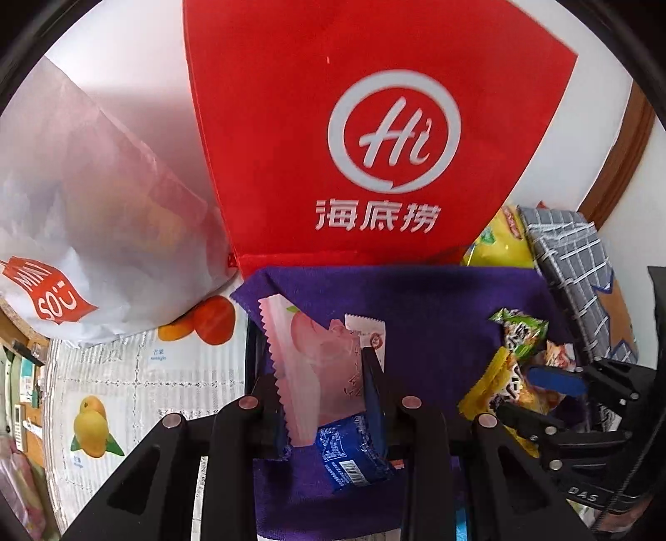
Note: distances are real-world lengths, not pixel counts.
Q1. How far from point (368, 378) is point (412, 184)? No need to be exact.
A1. About 5 inches, straight-line.

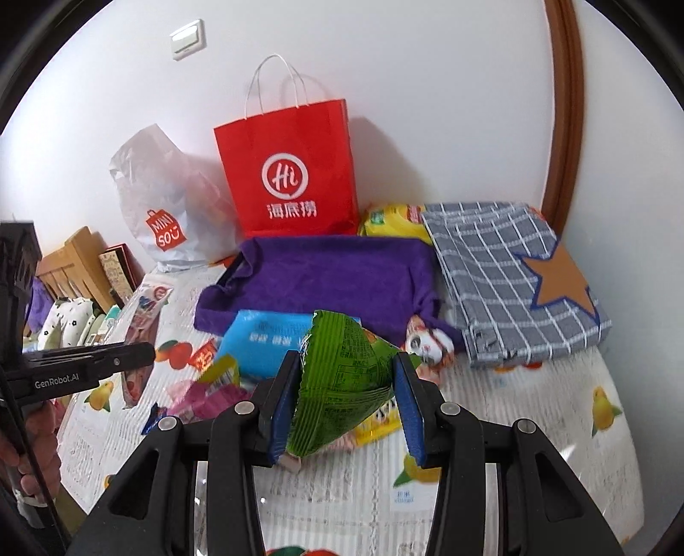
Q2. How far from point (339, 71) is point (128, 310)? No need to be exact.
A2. About 25 inches, straight-line.

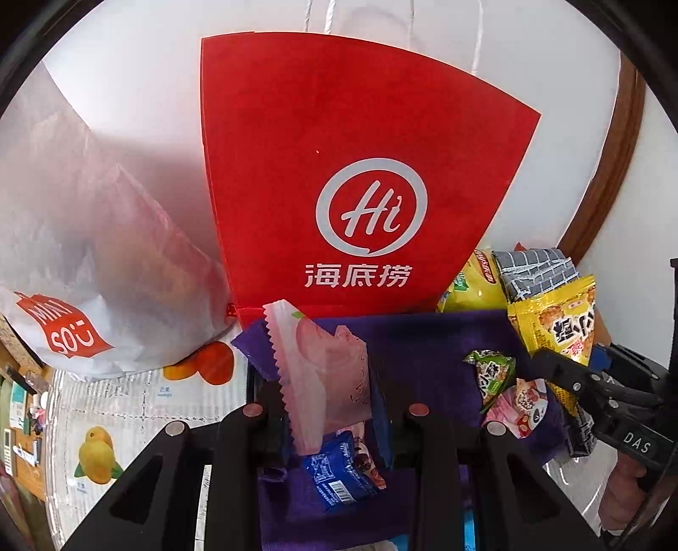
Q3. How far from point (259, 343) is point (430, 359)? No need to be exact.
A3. About 7 inches, straight-line.

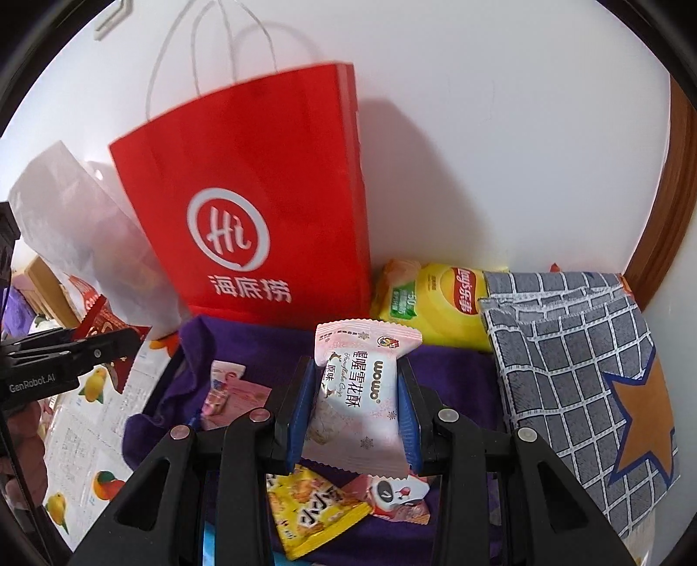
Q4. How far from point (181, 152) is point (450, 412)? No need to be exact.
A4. About 9 inches, straight-line.

